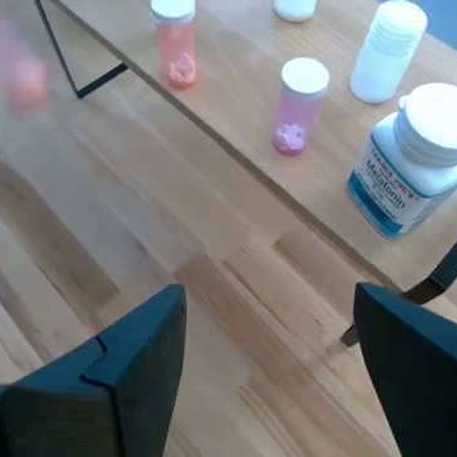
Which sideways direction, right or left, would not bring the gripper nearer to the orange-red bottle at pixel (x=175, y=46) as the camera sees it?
right
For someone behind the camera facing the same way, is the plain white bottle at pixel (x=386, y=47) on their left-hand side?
no
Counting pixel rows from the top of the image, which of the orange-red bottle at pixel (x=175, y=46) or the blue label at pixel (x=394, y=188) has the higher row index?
the blue label
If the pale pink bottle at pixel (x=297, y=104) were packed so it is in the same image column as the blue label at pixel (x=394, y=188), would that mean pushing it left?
no
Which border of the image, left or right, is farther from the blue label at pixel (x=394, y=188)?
left
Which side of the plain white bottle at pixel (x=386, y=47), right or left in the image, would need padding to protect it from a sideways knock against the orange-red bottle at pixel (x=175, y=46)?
left
